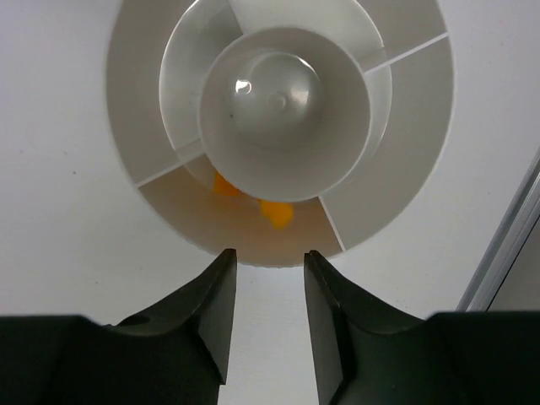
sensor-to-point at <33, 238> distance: 25.6 centimeters.
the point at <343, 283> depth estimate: 9.9 centimeters.
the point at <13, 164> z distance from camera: 23.5 centimeters.
